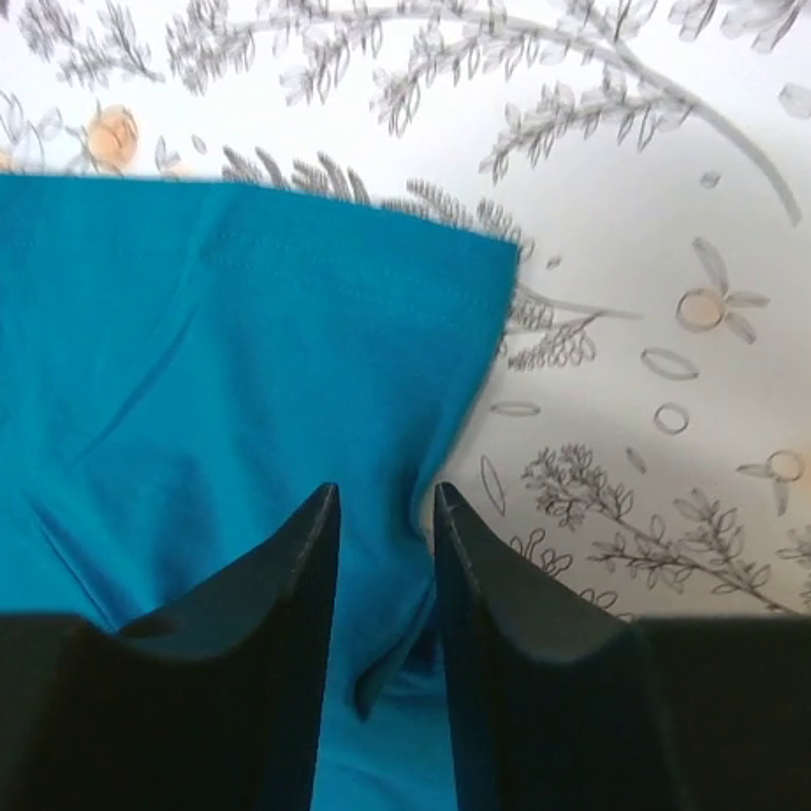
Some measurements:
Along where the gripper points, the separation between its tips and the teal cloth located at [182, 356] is 53 mm.
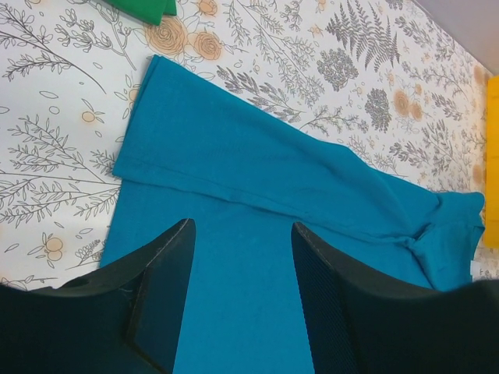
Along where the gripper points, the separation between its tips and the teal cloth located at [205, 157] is 117 mm.
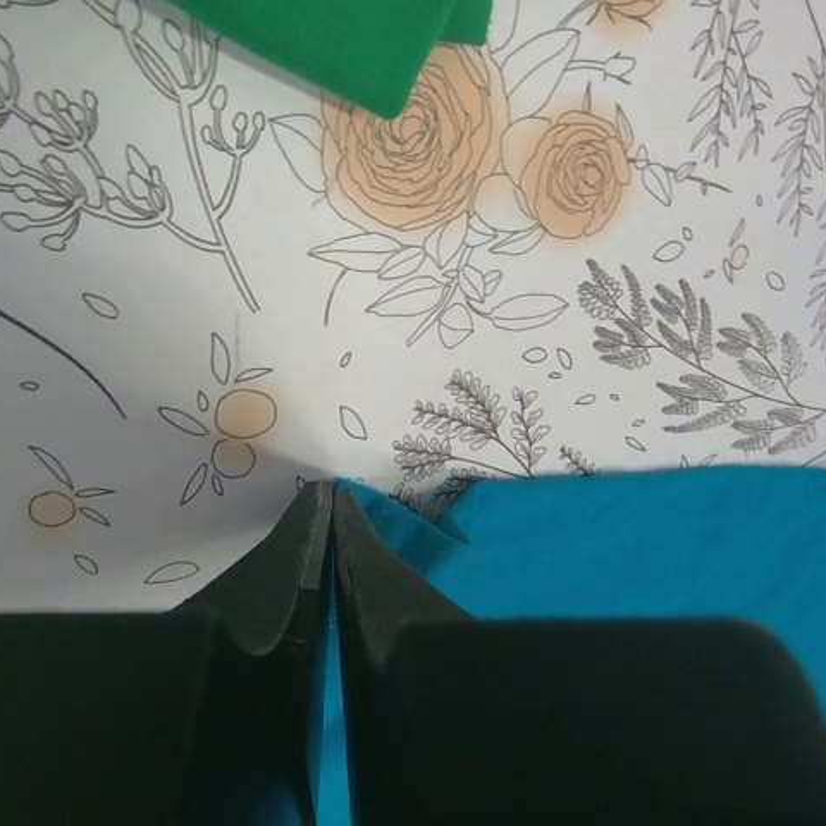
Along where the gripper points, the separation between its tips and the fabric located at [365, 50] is 34 mm.
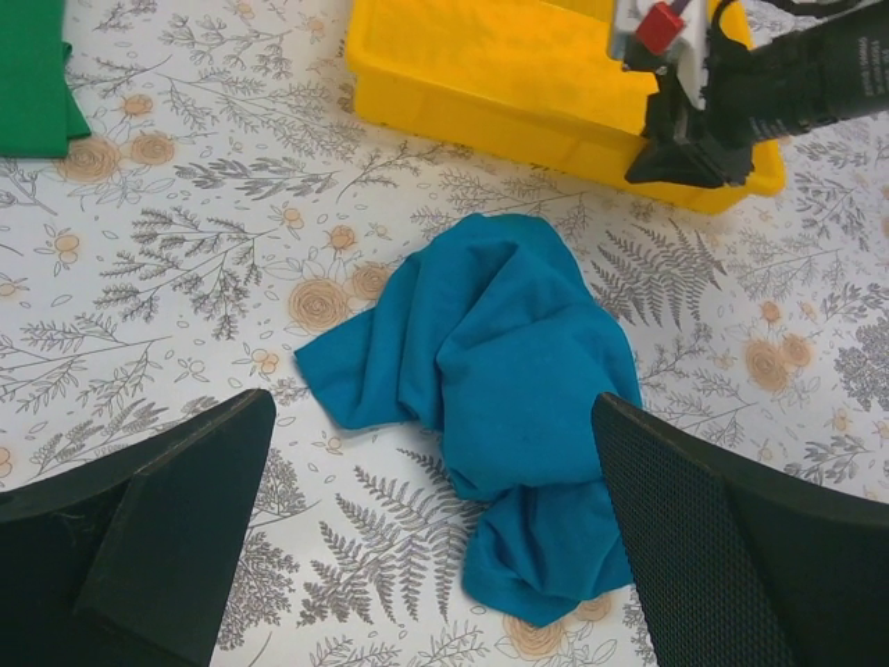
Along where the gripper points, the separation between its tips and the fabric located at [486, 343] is 120 mm.
